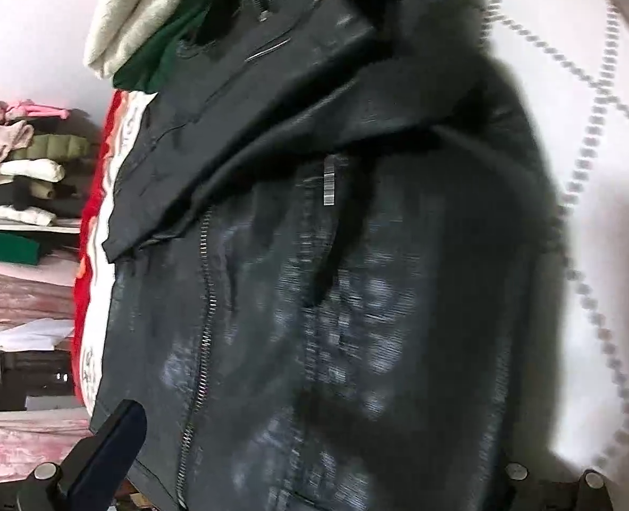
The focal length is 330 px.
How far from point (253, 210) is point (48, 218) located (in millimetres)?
1679

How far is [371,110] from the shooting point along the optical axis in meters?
0.118

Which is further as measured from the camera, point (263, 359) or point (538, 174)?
point (263, 359)

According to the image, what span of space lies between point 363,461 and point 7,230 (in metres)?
1.902

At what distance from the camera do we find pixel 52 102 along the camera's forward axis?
128.7 centimetres

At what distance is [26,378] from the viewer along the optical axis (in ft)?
5.274

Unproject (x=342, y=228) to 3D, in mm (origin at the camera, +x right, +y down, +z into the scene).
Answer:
(10, -10, 120)

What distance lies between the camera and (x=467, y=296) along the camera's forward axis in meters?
0.087

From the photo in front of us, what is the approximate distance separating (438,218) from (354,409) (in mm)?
69

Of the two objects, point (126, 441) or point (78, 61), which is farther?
point (78, 61)

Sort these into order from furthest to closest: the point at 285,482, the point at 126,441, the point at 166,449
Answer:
the point at 166,449, the point at 285,482, the point at 126,441

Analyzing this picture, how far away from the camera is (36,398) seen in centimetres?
157.8

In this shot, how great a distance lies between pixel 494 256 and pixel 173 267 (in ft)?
0.648

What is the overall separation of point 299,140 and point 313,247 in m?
0.051

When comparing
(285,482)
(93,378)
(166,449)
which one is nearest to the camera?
(285,482)

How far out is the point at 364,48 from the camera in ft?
0.410

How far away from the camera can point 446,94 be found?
101mm

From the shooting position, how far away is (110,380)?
10.54 inches

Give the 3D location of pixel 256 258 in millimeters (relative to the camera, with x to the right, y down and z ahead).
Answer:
(-27, 1, 152)

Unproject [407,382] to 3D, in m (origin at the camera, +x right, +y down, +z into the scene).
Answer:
(0.029, 0.038, 0.093)

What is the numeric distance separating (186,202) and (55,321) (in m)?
1.967

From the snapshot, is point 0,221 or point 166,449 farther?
point 0,221

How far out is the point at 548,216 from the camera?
0.241ft
